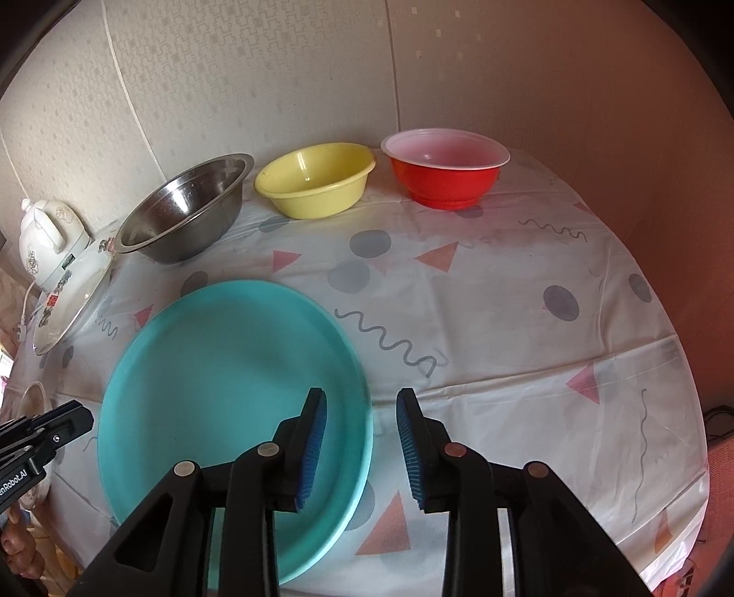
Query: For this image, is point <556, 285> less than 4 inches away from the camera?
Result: no
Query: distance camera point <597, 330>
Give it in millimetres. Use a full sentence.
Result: Measured from the camera, point <597, 330> is 146 millimetres away.
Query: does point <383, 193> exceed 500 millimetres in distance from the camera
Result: no
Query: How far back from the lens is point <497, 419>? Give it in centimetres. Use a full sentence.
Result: In this image, the depth of point <497, 419> is roughly 12.8 centimetres.
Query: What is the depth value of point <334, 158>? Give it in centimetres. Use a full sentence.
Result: Seen from the camera, point <334, 158> lies at a depth of 26.3 centimetres.
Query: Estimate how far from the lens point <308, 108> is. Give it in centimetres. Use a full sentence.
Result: From where the picture was taken, point <308, 108> is about 31.4 centimetres away.
